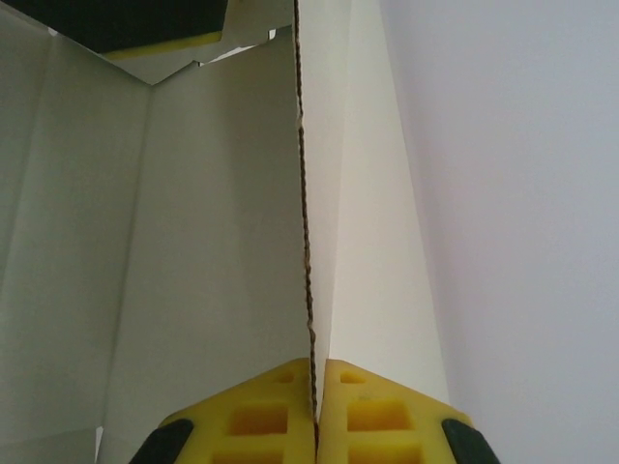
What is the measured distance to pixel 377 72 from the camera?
18.55 inches

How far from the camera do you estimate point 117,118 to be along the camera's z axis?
6.45 inches

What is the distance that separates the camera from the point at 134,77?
16.9cm

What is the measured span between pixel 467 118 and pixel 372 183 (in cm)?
24.8

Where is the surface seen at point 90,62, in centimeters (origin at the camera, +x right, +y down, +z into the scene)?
(-9.1, -7.0, 15.4)

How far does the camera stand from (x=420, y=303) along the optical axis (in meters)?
0.496

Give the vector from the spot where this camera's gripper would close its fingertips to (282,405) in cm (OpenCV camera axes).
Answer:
(-0.6, -0.3, -2.4)

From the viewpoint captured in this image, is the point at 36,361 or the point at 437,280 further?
the point at 437,280

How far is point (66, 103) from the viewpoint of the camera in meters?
0.149

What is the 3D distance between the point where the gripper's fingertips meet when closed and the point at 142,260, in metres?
0.106

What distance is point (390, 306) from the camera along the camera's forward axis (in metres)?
0.415

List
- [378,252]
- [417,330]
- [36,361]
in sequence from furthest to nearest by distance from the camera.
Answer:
[417,330] > [378,252] > [36,361]

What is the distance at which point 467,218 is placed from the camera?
1.911 feet

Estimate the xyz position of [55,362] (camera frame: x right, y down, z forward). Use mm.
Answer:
(-100, 51, 146)

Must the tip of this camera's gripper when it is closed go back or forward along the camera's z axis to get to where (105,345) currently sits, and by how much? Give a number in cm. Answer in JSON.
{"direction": "forward", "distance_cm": 6.6}

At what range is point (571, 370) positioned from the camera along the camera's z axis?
0.533 metres

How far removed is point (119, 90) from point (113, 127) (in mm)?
17

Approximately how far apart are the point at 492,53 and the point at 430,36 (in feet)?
0.318

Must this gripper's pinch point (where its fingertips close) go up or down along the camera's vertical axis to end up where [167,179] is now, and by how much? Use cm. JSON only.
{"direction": "up", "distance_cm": 5.9}

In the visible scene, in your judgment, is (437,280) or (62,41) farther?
(437,280)

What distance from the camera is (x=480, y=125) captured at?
551mm

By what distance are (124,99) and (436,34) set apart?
1.768 ft

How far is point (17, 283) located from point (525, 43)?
606 mm

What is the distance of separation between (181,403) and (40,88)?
0.440 feet

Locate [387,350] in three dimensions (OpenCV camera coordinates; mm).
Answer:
(79, 124, 394)

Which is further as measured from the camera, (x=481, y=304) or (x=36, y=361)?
(x=481, y=304)

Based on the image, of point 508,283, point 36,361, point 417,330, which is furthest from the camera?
point 508,283
